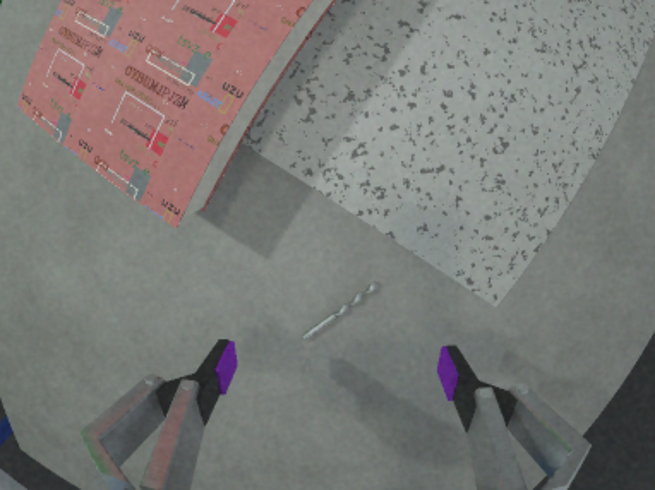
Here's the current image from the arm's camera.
Depth-wise, along the approach, the drill bit located at (342, 310) lies in front of the fingers by four centimetres.
In my own camera frame, to point at the book located at (192, 31) I have to go up.
The book located at (192, 31) lies ahead of the gripper tips, along the gripper axis, by one centimetre.
In the pointing direction, the distance still to close between the jaws and the spot at (540, 173) is five centimetres.
Along the camera's viewing axis, the spot at (462, 76) is fifteen centimetres out.
To line the gripper up with the spot at (462, 76), it needs to move six centimetres right.
